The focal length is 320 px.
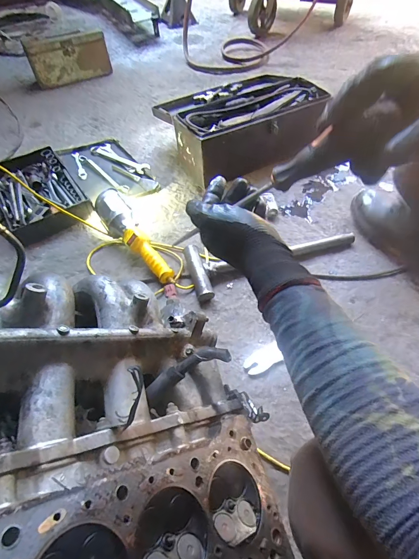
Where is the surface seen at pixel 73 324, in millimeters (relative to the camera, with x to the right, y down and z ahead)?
(-145, 48, 341)

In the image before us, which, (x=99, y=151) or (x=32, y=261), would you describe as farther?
(x=99, y=151)

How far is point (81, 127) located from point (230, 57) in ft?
2.652

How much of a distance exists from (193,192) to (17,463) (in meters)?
0.783

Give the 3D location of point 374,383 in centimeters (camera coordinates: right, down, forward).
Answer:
(11.3, 7.1, 21.8)

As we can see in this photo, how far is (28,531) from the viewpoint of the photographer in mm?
220

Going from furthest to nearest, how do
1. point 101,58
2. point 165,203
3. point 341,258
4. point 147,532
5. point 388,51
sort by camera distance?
point 388,51 → point 101,58 → point 165,203 → point 341,258 → point 147,532

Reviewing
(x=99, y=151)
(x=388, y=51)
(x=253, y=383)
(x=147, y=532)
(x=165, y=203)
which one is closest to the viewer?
(x=147, y=532)

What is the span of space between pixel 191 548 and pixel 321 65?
1827mm

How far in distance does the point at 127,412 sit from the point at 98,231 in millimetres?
560

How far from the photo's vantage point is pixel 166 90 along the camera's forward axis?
1.333 meters

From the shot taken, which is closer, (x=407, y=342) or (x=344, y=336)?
(x=344, y=336)

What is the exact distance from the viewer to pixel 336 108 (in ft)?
0.833

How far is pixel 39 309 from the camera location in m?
0.321

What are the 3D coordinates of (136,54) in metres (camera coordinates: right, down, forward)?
(-0.363, -1.117, 1.591)

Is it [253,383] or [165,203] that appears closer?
[253,383]

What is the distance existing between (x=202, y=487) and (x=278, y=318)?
197 mm

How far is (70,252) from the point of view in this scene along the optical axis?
772 millimetres

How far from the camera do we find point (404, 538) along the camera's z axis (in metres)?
0.174

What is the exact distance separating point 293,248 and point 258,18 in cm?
168.4

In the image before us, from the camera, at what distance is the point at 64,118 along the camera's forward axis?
3.921ft

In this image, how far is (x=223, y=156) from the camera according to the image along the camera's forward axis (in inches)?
34.49

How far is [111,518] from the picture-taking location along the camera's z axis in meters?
0.257
